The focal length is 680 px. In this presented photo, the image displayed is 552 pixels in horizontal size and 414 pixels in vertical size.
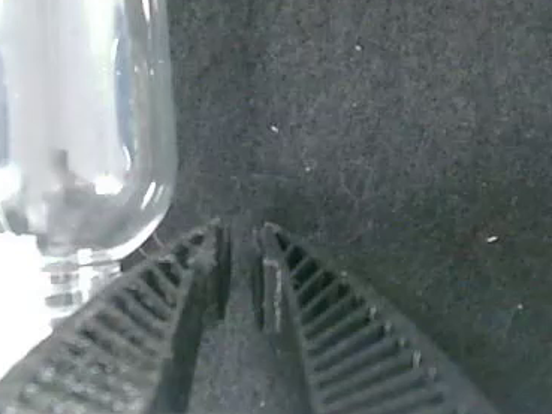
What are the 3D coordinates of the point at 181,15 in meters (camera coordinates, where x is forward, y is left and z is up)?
(0.153, 0.022, 0.044)

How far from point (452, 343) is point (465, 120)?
0.050 m

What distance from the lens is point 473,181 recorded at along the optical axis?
0.151m

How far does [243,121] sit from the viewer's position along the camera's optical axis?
0.505 feet

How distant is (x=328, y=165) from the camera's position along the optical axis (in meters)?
0.153

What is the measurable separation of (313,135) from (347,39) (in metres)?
0.023

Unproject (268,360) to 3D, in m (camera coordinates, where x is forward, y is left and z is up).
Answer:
(0.161, 0.002, -0.035)

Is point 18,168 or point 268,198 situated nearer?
point 18,168

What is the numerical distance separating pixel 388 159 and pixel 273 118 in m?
0.028

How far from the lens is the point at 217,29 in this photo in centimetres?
15.3

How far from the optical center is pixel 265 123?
15.4cm

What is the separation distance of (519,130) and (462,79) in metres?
0.017

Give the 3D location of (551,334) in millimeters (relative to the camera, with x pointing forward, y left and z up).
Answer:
(152, -60, -28)

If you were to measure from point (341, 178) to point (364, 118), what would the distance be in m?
0.014

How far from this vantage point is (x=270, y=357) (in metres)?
0.160

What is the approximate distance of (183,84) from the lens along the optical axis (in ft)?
0.505

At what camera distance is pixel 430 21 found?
148 millimetres

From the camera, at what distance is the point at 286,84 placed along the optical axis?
0.499 feet

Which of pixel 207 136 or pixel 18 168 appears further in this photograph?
pixel 207 136
